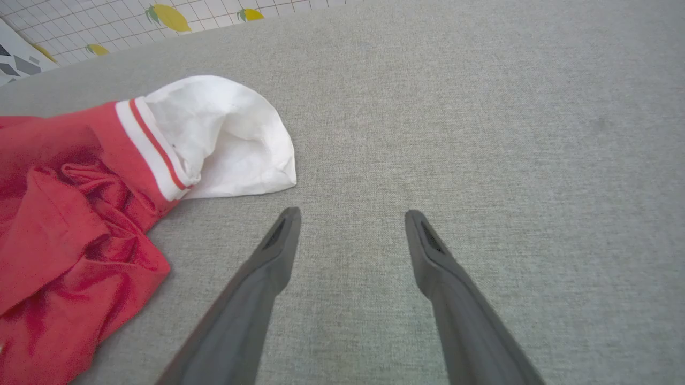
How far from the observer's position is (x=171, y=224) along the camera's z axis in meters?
0.162

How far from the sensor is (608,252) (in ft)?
0.387

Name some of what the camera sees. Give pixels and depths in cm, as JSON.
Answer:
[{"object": "white sleeve", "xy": [225, 139], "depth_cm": 16.8}]

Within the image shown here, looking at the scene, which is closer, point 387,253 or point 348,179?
point 387,253

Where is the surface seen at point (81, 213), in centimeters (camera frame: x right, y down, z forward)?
(-14.7, 1.2, 14.2)

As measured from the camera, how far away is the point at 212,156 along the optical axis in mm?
170

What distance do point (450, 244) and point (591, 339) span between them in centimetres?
6.5

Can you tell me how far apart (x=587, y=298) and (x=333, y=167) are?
13.7 centimetres

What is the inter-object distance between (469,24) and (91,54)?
3.957 ft

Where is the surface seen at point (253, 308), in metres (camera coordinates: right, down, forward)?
(-0.022, 0.028, 0.063)

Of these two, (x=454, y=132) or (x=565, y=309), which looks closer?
(x=565, y=309)

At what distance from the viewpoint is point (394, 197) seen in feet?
0.472

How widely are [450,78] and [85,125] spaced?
22.4 cm

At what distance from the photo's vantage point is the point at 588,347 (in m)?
0.103

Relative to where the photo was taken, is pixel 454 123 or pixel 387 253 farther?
pixel 454 123

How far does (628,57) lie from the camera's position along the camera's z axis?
0.586 ft

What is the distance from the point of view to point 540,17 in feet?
0.701

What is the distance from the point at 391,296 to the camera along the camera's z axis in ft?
0.401
